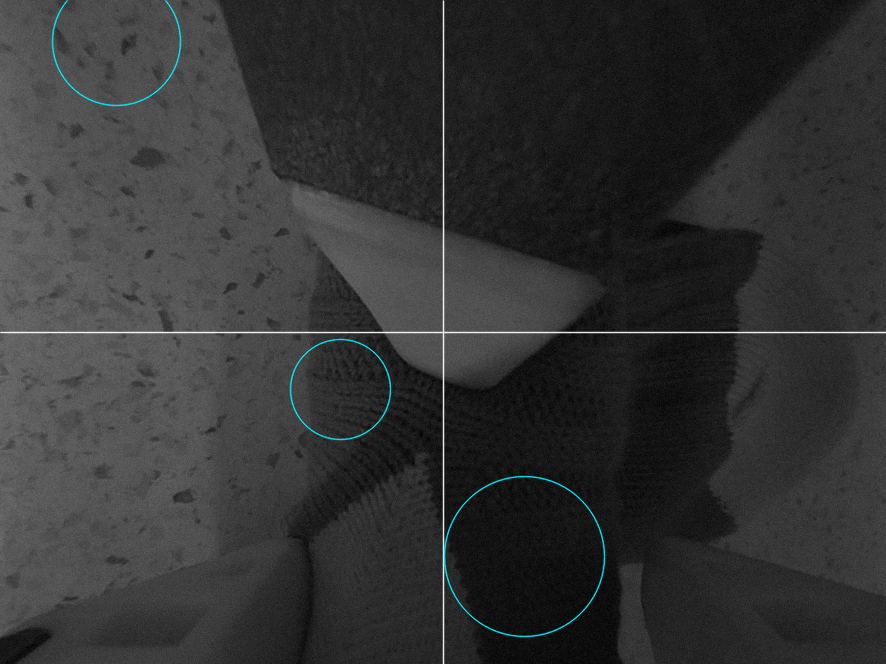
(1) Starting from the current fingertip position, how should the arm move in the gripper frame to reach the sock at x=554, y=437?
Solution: right by 1.1cm / up by 2.6cm / back by 0.1cm
